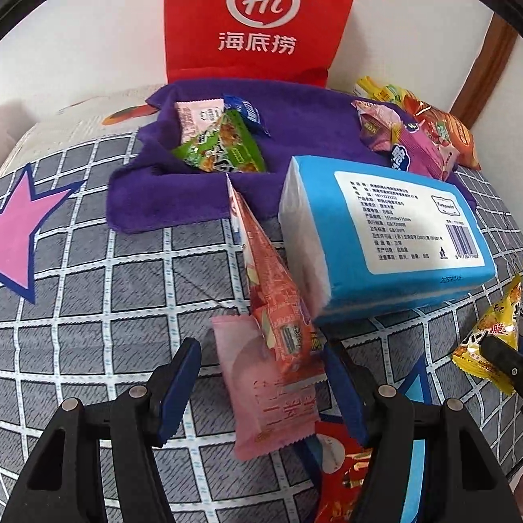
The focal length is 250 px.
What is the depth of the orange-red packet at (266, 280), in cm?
13.1
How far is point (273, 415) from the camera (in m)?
0.098
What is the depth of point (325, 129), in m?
0.248
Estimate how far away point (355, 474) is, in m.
0.087
